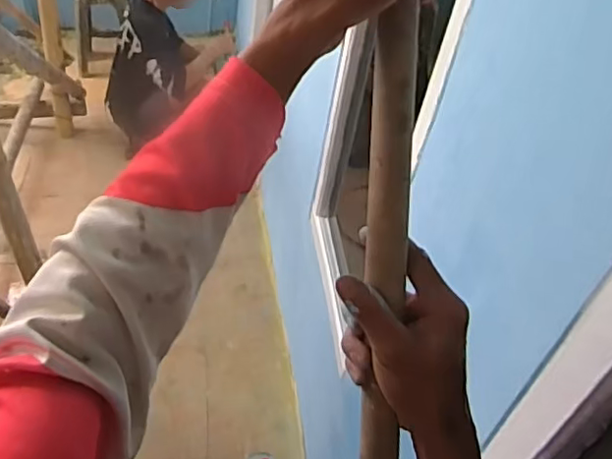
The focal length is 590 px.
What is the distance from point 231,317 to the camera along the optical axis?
2.127 metres

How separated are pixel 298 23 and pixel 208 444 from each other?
160.8 centimetres

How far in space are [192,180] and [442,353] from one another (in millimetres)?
212

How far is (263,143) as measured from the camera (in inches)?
14.56

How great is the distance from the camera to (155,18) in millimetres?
2468

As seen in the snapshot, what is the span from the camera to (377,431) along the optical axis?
0.449 meters

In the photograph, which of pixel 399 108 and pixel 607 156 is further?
pixel 607 156

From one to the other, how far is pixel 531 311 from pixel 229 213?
15.59 inches

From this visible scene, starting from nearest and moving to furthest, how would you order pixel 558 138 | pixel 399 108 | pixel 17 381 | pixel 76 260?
pixel 17 381 → pixel 76 260 → pixel 399 108 → pixel 558 138

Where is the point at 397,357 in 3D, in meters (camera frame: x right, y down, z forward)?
(0.061, 0.088, 0.412)

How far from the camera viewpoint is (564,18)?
1.902ft

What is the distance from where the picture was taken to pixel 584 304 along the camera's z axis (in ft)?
1.822

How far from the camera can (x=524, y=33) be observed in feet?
2.085

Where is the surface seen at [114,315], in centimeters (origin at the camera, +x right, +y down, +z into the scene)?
(-11.3, 5.0, 33.5)

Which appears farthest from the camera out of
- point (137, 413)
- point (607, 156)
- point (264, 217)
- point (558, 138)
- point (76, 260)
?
point (264, 217)

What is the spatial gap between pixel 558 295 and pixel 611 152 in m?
0.147

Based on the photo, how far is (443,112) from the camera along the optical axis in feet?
2.641

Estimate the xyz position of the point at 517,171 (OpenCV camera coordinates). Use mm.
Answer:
(215, -59, 647)

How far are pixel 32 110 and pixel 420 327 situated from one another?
267.0cm

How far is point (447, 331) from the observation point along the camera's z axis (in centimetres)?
42.3

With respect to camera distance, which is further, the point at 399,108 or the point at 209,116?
the point at 399,108

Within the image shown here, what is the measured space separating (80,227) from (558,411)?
47.0cm

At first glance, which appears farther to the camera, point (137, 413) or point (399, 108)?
point (399, 108)
